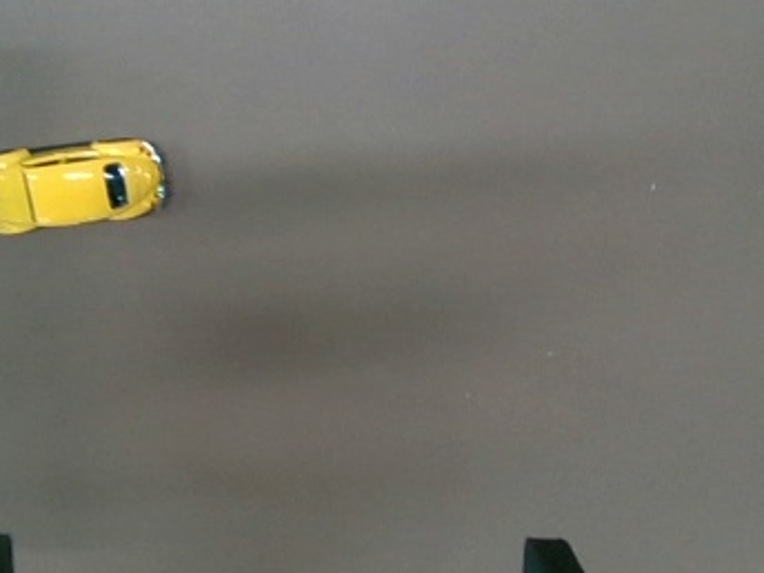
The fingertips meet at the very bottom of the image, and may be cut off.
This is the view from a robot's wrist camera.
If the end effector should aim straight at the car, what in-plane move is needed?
152 mm to the left, 56 mm up
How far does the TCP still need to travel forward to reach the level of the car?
313 mm
